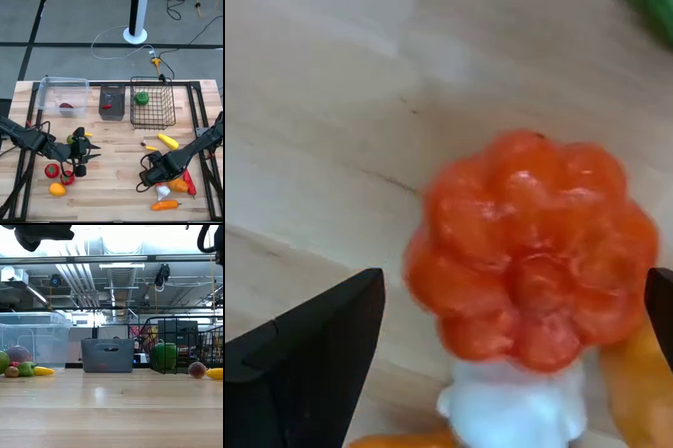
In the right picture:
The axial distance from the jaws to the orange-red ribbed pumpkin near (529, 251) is 1 cm.
